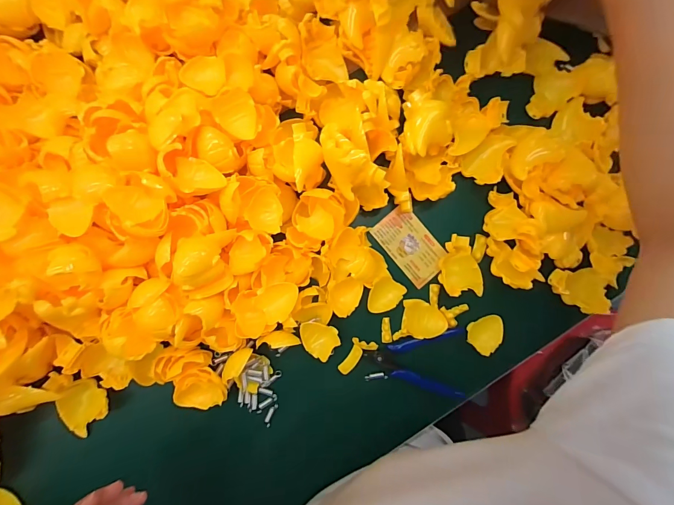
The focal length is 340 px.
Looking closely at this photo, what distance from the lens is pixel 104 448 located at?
42.2 centimetres

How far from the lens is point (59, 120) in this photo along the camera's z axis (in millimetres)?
348

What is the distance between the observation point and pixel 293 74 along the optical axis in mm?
365

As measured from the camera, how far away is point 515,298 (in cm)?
40.4

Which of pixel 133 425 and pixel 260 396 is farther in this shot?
pixel 133 425

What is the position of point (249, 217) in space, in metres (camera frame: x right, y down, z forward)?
(-0.085, -0.034, 0.332)

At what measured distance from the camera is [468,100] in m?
0.408

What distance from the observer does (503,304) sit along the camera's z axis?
1.320 feet

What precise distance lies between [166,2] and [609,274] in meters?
0.556

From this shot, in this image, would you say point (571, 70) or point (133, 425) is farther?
point (133, 425)

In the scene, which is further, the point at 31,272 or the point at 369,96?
the point at 369,96

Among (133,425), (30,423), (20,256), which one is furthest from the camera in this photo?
(133,425)

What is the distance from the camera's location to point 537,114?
409mm

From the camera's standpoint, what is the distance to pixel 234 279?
0.343 metres

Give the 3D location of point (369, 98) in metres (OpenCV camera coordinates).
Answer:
(0.034, -0.159, 0.354)

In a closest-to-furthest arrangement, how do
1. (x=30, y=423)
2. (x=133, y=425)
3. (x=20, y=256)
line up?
(x=20, y=256), (x=30, y=423), (x=133, y=425)

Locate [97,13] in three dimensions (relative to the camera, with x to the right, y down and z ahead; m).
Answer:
(-0.251, -0.251, 0.361)

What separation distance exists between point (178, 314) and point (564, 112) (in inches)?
19.18

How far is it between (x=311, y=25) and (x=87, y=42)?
246mm

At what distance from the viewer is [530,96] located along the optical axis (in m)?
0.409

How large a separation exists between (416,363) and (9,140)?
459 millimetres

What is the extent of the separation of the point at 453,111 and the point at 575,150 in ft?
0.484

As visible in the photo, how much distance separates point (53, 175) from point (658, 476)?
462 mm
